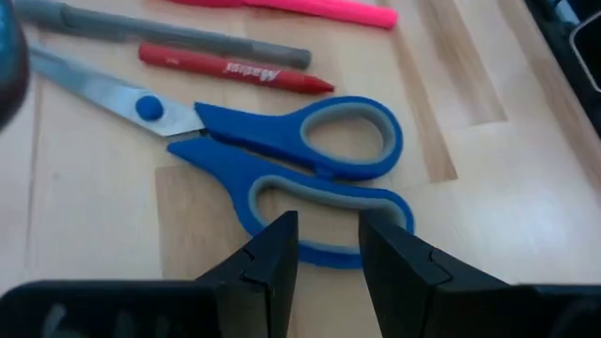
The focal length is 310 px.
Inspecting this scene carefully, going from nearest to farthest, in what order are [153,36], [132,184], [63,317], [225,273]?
1. [63,317]
2. [225,273]
3. [132,184]
4. [153,36]

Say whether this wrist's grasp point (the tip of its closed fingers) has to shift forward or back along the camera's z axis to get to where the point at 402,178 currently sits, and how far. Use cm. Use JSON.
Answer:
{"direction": "forward", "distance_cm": 3.0}

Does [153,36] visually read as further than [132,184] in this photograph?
Yes

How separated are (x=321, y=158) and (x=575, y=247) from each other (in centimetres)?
13.0

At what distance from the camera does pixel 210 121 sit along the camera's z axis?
12.7 centimetres

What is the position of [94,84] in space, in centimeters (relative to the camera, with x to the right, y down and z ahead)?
(-8.9, -3.7, 12.8)

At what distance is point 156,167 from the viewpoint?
12.3cm

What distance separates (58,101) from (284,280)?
123mm

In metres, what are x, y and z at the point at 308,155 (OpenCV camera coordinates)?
(0.002, -0.007, 0.125)

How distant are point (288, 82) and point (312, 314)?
0.100m

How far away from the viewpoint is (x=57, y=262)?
0.106m

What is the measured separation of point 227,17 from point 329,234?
0.119m

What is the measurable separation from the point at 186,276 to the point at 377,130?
10.4 centimetres

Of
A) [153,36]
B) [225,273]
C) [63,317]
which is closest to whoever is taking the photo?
[63,317]

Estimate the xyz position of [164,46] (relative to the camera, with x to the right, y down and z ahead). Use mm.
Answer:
(-63, -58, 139)

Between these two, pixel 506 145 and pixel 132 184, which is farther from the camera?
pixel 506 145

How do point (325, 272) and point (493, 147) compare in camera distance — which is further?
point (493, 147)

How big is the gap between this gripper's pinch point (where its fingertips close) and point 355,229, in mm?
23

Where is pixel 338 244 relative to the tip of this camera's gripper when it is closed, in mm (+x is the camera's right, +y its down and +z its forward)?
(5, 11, 15)

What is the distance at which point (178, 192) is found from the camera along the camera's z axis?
0.121 m

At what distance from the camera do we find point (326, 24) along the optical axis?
16.3 cm

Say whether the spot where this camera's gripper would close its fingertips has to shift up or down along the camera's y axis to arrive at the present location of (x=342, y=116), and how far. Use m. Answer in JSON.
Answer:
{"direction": "up", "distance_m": 0.045}

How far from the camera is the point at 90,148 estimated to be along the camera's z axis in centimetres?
12.1

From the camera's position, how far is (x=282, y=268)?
0.072 meters

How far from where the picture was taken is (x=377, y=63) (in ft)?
0.526

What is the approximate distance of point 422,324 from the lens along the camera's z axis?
0.205 feet

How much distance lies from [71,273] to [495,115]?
205mm
